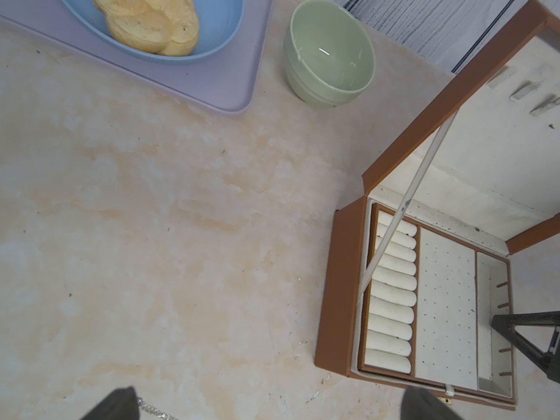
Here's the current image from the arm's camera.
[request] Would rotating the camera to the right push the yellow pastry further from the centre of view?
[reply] yes
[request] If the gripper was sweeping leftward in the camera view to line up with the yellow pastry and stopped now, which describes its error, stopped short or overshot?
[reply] stopped short
